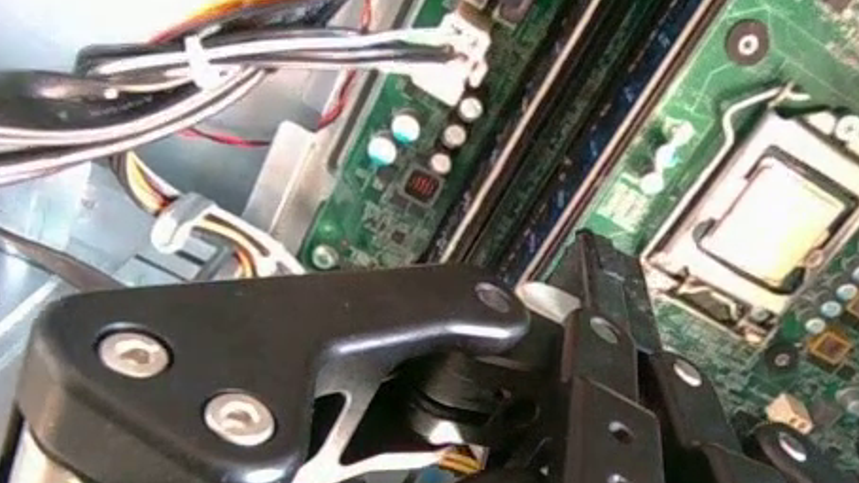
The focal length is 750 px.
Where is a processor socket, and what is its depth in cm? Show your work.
Pixel: (757, 228)
Edge pixels: (689, 308), (833, 143)
Apparent size = sqrt((833 - 689)^2 + (308 - 143)^2) = 219 px
Actual size ≈ 6.6 cm
Distance from the camera = focal length * actual size / apparent size = 750 * 6.6 / 219 = 22.6 cm
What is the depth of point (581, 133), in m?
0.208
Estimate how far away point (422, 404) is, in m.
0.111
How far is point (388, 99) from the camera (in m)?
0.211
